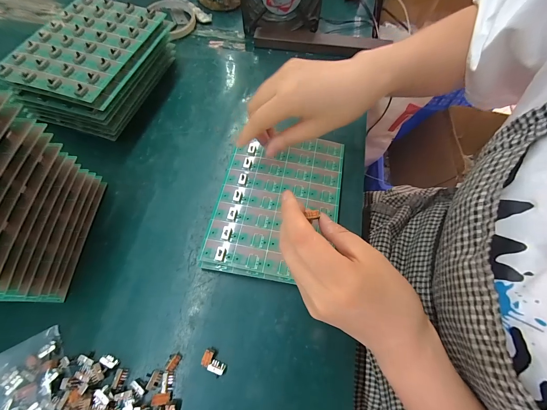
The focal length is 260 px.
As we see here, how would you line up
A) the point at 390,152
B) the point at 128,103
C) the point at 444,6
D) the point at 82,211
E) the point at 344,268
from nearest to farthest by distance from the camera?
the point at 344,268 < the point at 82,211 < the point at 128,103 < the point at 444,6 < the point at 390,152

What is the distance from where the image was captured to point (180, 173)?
30.1 centimetres

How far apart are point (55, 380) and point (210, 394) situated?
0.123 meters

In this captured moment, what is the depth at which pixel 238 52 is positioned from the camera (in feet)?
1.306

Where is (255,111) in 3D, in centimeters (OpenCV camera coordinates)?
(-1.7, -8.7, 24.2)

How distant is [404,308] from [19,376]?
294mm

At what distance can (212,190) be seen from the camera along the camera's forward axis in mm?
295

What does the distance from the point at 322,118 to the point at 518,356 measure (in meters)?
0.211

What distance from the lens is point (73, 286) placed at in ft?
0.798

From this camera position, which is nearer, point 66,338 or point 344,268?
point 344,268

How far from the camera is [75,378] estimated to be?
205 mm

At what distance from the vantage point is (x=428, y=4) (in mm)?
734

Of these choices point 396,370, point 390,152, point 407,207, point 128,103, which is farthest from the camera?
point 390,152

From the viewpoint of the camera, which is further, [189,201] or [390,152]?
[390,152]

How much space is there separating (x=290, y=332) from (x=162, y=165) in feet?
0.747

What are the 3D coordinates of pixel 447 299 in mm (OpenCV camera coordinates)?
(136, 73, 204)

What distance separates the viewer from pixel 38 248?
21.3cm

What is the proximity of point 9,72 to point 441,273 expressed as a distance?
0.464 meters

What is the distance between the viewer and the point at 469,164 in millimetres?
1098

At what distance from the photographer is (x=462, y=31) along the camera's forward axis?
27.7cm

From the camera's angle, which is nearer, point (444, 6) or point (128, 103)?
point (128, 103)

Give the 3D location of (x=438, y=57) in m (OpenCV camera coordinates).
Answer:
(0.167, -0.150, 0.265)

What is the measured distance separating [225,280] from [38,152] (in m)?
0.191
